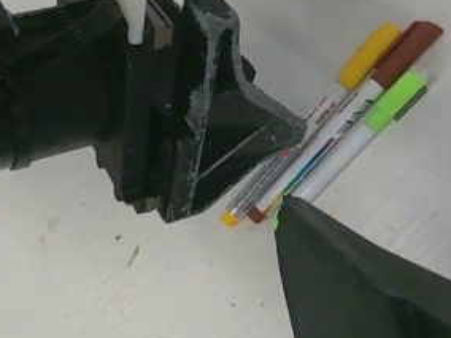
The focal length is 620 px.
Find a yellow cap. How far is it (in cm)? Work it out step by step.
Location: (370, 51)
Endpoints: (343, 85), (392, 24)
Size in the image = √((392 − 343)² + (85 − 24)²) = 78 px
True size ≈ 4.1 cm
Distance from the camera = focal length × true size ÷ size in the image = 620 × 4.1 ÷ 78 = 32.6 cm
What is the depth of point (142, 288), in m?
0.376
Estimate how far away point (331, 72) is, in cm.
34.9
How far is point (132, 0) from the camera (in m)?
0.198
